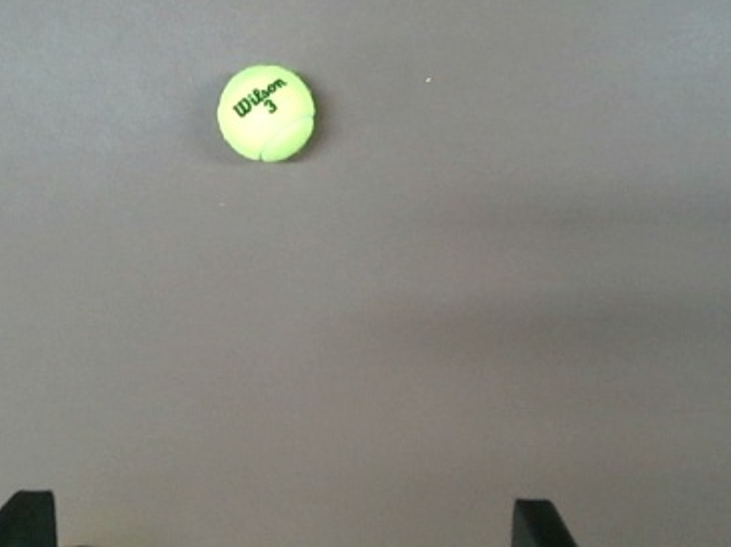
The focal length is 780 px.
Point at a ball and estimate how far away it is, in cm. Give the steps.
Pixel: (268, 102)
Edge pixels: (218, 113), (314, 113)
Size in the image = 314 − 218 = 96 px
Real size ≈ 6.7 cm
Depth = focal length × real size ÷ size in the image = 780 × 6.7 ÷ 96 = 54.4 cm
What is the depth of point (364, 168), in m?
0.599
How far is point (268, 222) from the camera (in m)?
0.607
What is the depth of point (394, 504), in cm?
64.1
